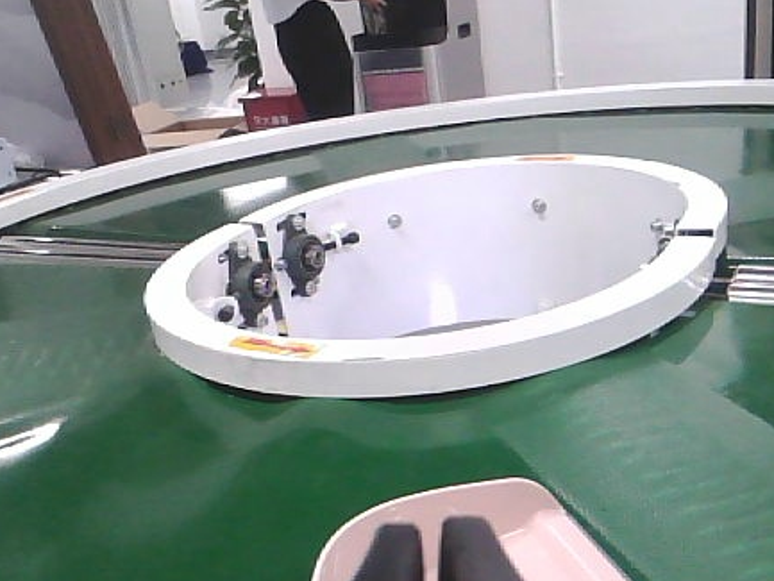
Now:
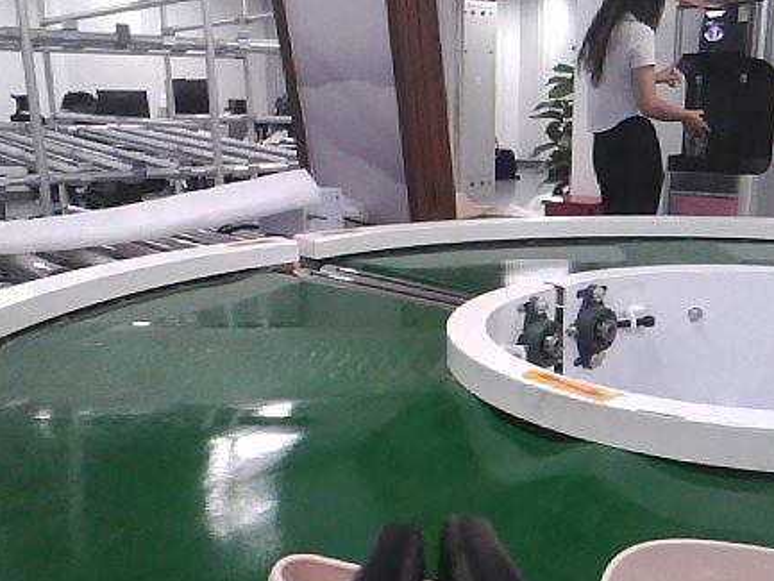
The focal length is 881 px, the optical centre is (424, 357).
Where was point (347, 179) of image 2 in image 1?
[9, 123]
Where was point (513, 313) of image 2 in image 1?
[215, 266]
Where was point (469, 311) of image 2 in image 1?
[166, 276]
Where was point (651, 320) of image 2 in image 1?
[355, 236]
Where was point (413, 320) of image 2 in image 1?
[113, 289]
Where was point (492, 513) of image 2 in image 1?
[221, 501]
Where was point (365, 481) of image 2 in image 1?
[86, 500]
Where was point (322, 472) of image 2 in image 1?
[37, 502]
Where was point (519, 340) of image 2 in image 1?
[228, 290]
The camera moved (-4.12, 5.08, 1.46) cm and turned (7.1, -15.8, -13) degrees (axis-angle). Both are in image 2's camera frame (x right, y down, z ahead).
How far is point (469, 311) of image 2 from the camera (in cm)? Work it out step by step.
Match in image 1: (166, 276)
Lens distortion: small
Corrected for the turn = (166, 276) rotated by (-7.1, 15.8, 13) degrees = (426, 360)
Shift in y = 360 − 311 = 49 px
Pixels from centre = 360 − 357 = 3 px
Depth = (focal length × move down − pixels from centre × move ahead) / shift = (881 × 5.08 − 3 × 1.46) / 49 = (4475.48 − 4.38) / 49 = 4471.1 / 49 = 91.2 cm
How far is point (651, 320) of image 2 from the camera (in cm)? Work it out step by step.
Match in image 1: (355, 236)
Lens distortion: small
Corrected for the turn = (355, 236) rotated by (-7.1, 15.8, 13) degrees = (615, 360)
Shift in y = 360 − 320 = 40 px
Pixels from centre = 360 − 357 = 3 px
Depth = (focal length × move down − pixels from centre × move ahead) / shift = (881 × 5.08 − 3 × 1.46) / 40 = (4475.48 − 4.38) / 40 = 4471.1 / 40 = 111.8 cm
